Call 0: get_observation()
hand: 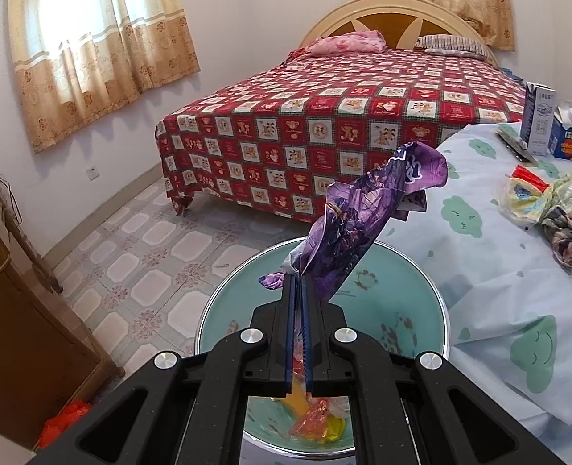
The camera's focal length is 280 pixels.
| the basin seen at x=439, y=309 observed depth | 20 cm. |
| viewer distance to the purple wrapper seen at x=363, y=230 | 13 cm. |
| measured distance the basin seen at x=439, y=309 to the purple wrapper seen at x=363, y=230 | 13 cm. |
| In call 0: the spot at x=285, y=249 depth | 30 cm. |
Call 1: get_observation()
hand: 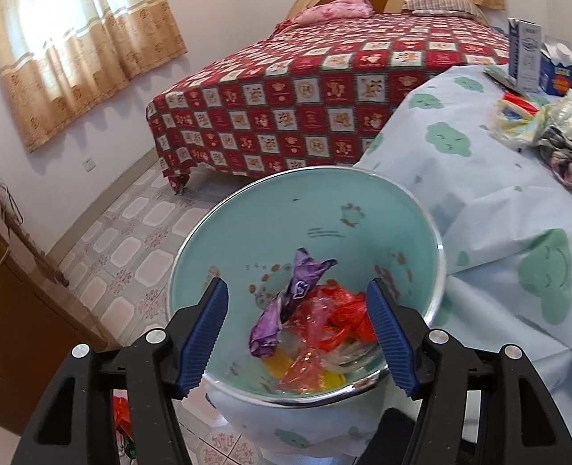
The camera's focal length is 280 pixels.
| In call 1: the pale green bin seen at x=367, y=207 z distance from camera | 27 cm. |
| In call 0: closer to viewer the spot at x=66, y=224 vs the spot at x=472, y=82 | The spot at x=472, y=82. |
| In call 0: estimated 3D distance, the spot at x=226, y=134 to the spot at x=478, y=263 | 96 cm. |
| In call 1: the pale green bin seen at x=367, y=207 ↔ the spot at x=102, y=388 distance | 27 cm. |
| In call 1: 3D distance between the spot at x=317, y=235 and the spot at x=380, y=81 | 51 cm. |
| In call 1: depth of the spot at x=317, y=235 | 33 cm. |
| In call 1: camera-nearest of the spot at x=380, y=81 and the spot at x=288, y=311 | The spot at x=288, y=311. |
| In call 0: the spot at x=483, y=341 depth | 18 cm. |
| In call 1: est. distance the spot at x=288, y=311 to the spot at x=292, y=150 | 72 cm. |
